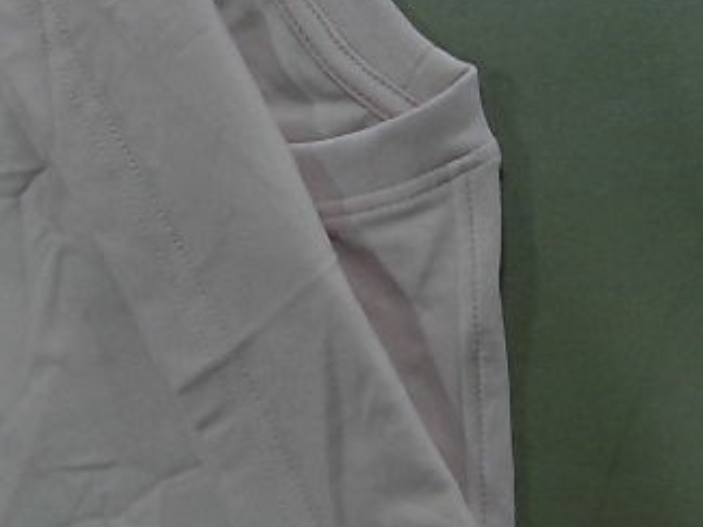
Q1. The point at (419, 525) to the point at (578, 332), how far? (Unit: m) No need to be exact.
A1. 0.06

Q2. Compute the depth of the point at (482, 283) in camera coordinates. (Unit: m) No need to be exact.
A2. 0.25

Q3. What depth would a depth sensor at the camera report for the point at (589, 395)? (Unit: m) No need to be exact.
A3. 0.25

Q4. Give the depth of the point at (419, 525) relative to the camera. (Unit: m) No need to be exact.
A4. 0.26

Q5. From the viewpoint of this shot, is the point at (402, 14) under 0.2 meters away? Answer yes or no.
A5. no

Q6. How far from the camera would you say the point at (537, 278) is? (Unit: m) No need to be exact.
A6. 0.25

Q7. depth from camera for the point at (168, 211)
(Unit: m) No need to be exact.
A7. 0.27

